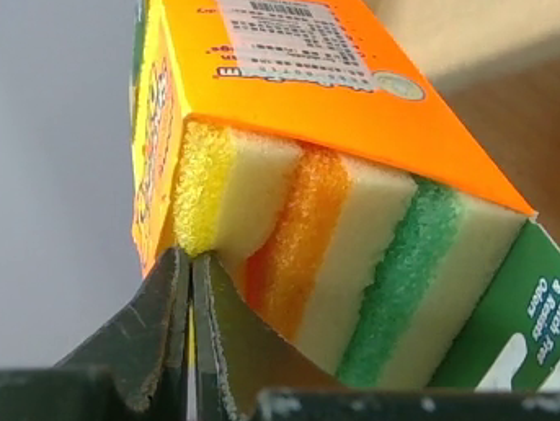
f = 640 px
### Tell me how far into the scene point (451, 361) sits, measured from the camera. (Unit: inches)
Roughly 6.2 inches

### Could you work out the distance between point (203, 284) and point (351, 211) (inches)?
Roughly 1.5 inches

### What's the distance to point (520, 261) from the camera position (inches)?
Roughly 5.6 inches

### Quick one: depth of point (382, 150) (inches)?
Roughly 5.6 inches

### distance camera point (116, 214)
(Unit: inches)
Roughly 30.2 inches

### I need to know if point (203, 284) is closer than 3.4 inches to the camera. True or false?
False

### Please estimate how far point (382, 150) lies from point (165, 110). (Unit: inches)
Roughly 2.0 inches

